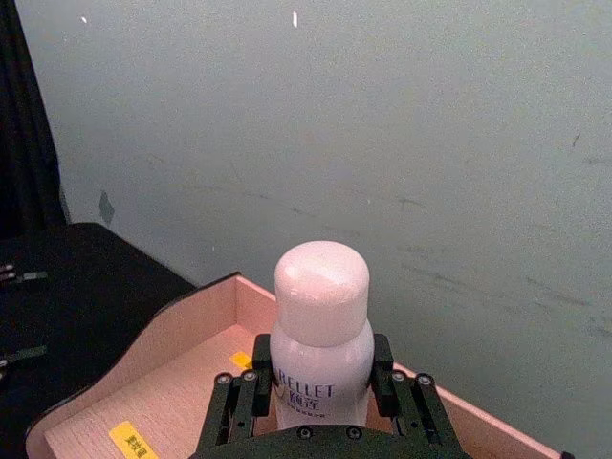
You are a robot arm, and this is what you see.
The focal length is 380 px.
**Question:** Judge whether the box located at (143, 383) lies more than 40 cm away from the camera. (Y/N)
**Answer:** N

**Question:** What's the z-distance of the cleanser located at (322, 316) from the camera? Tell me briefly.
**Answer:** Somewhere near 12.4 cm.

**Question:** Which lies at a shorter distance from the camera: the spot at (374, 275) or the spot at (188, 209)? Tell me briefly.
**Answer:** The spot at (374, 275), it seems.

**Question:** The spot at (509, 323): less than 60 cm from camera? (Y/N)
**Answer:** Y

**Question:** Next, the distance between the cleanser located at (322, 316) and the box located at (143, 383). Tell me briefly.
**Answer:** About 23.9 cm.

**Question:** Straight-line distance, the spot at (98, 390) to the spot at (529, 338)? Tell me briefly.
**Answer:** approx 32.8 cm

**Question:** Not the pixel distance, the real one: how far is the spot at (374, 275) from the spot at (509, 323)? Tell me briefly.
**Answer:** My estimate is 12.1 cm.

